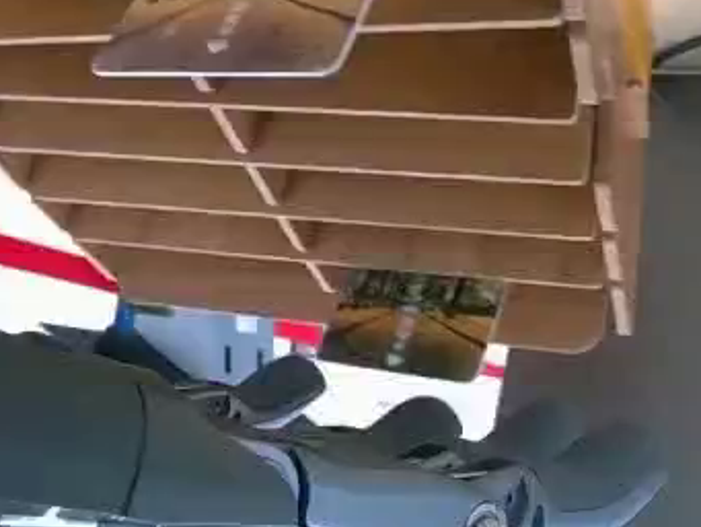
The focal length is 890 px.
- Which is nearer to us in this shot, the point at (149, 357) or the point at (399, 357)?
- the point at (399, 357)
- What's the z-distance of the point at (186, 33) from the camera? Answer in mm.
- around 162 millimetres
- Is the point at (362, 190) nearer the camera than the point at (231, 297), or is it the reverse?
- the point at (362, 190)
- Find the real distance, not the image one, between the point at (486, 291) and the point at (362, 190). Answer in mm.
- around 46 millimetres
